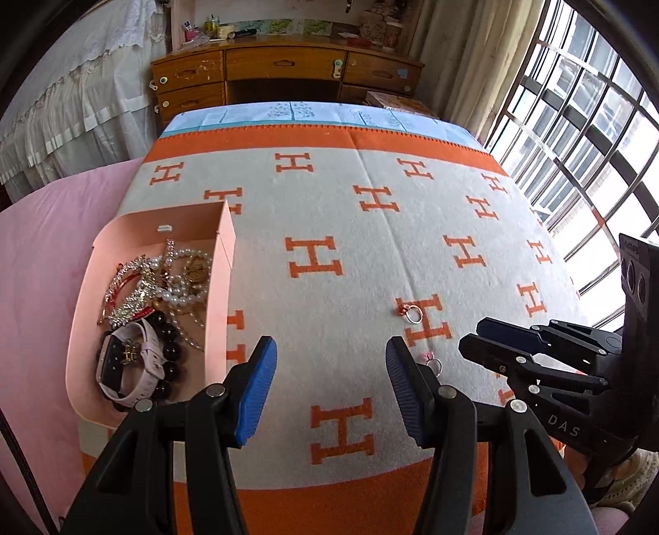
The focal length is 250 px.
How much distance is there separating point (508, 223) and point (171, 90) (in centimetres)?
128.6

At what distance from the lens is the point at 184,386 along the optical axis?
6.13 inches

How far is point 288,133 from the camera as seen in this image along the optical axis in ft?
1.112

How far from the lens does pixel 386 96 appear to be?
30.51 inches

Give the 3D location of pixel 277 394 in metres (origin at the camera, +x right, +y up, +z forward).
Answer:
(-0.036, -0.083, 0.167)

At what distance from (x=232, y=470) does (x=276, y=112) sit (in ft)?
1.657

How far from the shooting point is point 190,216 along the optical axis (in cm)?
19.1

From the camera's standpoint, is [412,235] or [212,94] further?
[212,94]

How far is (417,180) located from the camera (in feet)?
1.038

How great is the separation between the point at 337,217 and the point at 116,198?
514 millimetres

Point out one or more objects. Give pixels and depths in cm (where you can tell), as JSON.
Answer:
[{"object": "pink open box", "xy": [216, 288], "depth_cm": 16.4}, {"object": "wooden dresser", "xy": [288, 70], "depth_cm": 77.2}, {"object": "pink sheet", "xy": [37, 268]}, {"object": "pale watch", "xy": [128, 362], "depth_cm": 14.2}]

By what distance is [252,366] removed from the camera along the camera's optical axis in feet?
0.305

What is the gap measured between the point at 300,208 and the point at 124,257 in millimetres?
195

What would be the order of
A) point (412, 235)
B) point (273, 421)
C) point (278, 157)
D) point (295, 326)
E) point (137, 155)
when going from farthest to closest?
point (137, 155), point (278, 157), point (412, 235), point (295, 326), point (273, 421)

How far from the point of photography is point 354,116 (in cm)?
40.5

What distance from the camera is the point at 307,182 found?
0.920 ft

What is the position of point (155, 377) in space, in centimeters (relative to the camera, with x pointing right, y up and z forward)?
(-11.7, -6.7, 13.3)

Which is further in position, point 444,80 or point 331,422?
point 444,80
